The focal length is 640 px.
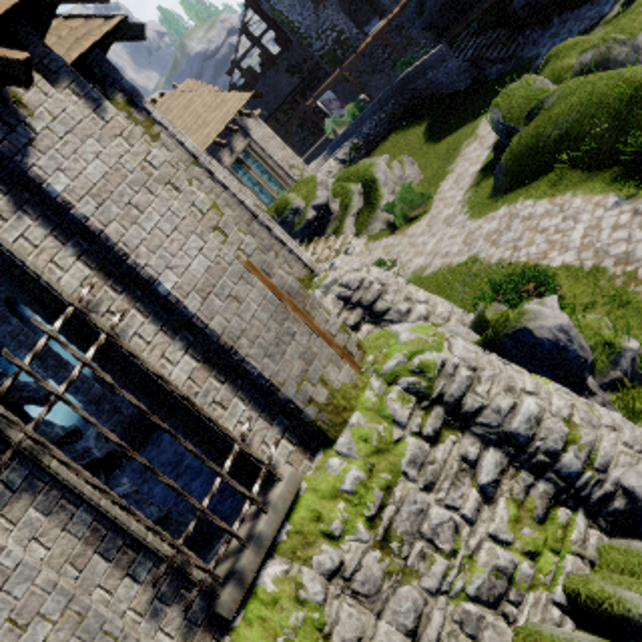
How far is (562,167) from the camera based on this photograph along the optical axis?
1877cm

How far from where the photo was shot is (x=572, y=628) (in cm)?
787

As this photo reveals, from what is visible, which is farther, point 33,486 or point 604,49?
point 604,49

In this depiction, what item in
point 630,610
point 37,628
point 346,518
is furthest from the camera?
point 630,610

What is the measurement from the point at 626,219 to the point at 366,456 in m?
10.7

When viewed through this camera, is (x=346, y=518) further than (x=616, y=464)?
No

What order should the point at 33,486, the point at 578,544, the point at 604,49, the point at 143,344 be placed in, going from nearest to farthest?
1. the point at 33,486
2. the point at 143,344
3. the point at 578,544
4. the point at 604,49

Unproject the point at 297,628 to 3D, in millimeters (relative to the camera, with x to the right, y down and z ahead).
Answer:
(-269, 3052, 6292)

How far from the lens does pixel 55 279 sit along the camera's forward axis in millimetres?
6133

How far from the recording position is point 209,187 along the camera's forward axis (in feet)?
37.6

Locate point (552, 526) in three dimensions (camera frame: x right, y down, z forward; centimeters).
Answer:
(273, 253, 831)

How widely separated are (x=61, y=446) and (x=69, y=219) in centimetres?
321

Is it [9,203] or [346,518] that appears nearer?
[9,203]

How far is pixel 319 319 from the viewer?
817 cm

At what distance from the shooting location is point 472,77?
34.3 metres

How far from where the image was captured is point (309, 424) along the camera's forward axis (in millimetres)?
7428

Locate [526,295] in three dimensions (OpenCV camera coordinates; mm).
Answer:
(4372, -521, 15138)

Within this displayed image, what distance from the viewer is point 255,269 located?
304 inches

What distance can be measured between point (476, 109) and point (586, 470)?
26046 mm

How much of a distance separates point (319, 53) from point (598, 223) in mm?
44933

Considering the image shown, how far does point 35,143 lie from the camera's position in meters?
6.17

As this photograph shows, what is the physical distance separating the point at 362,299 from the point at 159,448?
519cm

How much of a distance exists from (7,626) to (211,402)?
115 inches
